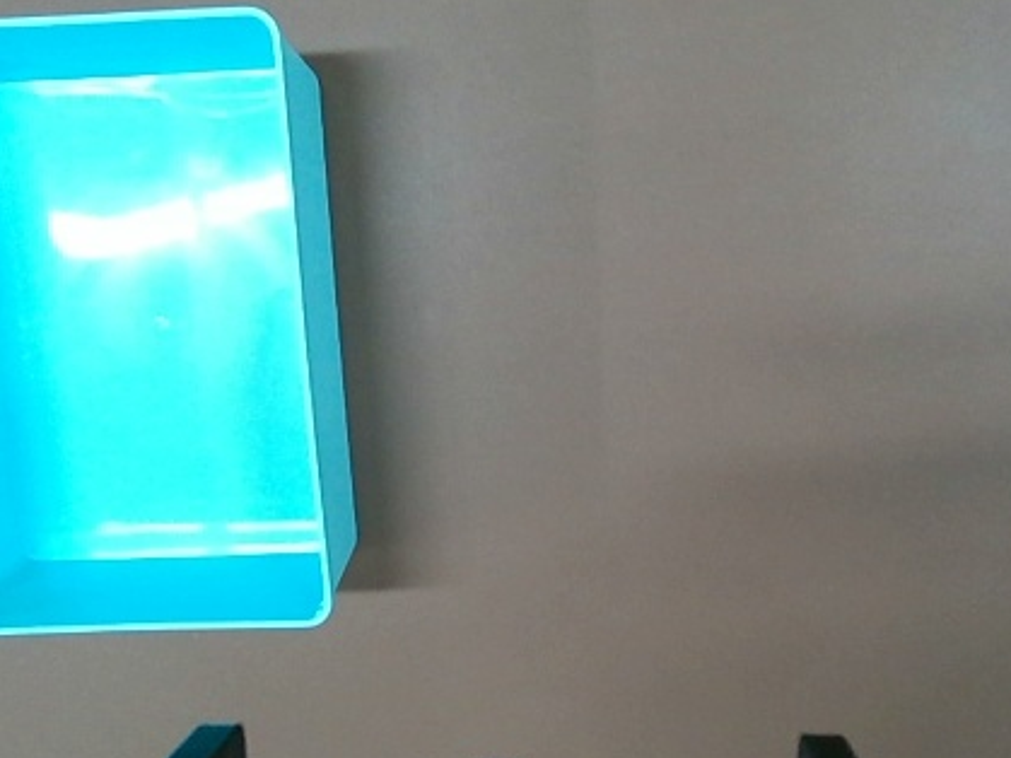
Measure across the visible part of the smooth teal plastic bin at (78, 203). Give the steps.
Physical size ≈ 32.2 cm
Edge pixels: (54, 18), (106, 628)
Size in pixels = sqrt((106 - 54)^2 + (628 - 18)^2) = 612 px
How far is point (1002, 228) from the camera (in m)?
0.567
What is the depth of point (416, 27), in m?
0.546
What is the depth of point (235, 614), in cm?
52.3
